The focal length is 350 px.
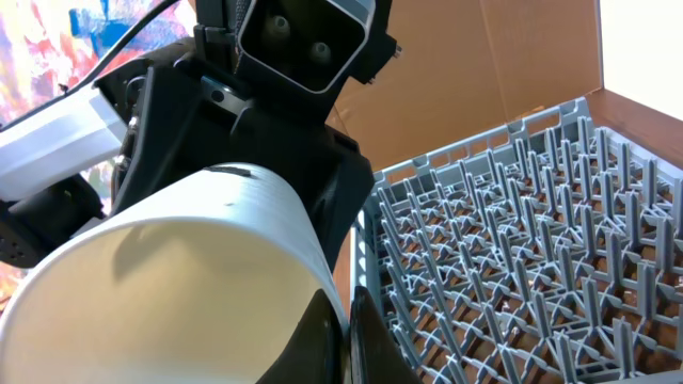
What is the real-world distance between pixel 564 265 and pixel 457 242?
0.157m

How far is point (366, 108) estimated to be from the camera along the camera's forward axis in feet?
2.816

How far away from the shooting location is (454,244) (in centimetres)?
58.5

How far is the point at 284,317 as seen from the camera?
0.416 ft

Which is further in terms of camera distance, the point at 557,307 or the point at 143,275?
the point at 557,307

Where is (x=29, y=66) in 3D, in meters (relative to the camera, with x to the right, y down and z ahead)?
(-0.826, -0.331, 0.917)

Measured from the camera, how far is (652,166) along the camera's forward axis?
45.5cm

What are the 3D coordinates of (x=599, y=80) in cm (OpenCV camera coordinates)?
(60.8, -25.6, 79.9)

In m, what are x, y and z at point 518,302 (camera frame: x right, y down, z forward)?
(0.241, 0.151, 0.462)

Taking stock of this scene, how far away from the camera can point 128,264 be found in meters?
0.106

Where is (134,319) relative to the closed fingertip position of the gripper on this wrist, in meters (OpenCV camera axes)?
(-0.065, 0.006, 0.015)

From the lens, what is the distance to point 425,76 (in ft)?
2.664

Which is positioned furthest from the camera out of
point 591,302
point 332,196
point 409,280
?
point 409,280

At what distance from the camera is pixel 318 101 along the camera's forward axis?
0.158 m

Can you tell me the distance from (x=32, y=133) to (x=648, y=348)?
59.7 centimetres

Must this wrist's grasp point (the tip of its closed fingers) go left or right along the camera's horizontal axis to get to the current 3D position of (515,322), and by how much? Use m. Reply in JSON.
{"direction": "right", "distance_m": 0.225}

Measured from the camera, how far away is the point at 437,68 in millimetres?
802

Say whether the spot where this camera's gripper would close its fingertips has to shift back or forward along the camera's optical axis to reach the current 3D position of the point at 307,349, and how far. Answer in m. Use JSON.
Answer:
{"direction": "back", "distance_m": 0.032}

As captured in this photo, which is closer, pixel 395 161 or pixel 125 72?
pixel 125 72

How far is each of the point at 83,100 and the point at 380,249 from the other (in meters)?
0.499

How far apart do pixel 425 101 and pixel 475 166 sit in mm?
232

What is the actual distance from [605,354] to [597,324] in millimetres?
32

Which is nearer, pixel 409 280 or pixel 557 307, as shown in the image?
pixel 557 307

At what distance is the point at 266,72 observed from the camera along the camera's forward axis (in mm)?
151

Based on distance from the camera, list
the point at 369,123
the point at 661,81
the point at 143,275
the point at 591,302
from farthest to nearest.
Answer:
the point at 369,123 > the point at 661,81 > the point at 591,302 > the point at 143,275

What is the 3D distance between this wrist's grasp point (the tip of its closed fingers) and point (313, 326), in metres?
0.025

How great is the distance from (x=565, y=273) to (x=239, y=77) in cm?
47.1
